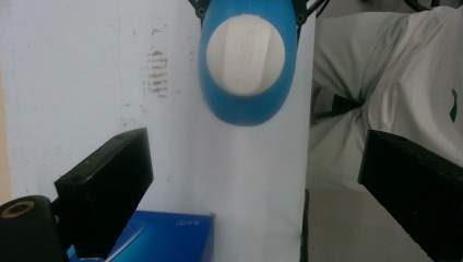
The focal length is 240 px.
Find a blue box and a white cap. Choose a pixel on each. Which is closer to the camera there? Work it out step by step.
Blue box: at (163, 237), depth ≈ 32.0 cm
White cap: at (245, 55), depth ≈ 8.8 cm
Depths: 8.8 < 32.0
Closer to the camera: white cap
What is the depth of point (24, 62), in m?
0.38
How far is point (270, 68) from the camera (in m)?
0.09
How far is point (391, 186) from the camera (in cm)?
8.0
